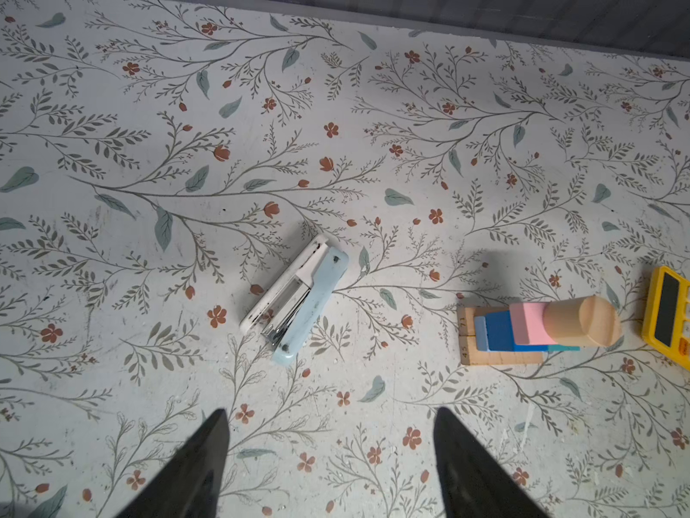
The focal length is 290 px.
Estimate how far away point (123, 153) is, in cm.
27.8
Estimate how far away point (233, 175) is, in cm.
28.8
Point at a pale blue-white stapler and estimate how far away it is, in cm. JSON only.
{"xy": [288, 308], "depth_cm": 23.8}
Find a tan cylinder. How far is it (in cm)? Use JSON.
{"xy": [581, 322], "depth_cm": 18.7}
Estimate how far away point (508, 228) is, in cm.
31.8
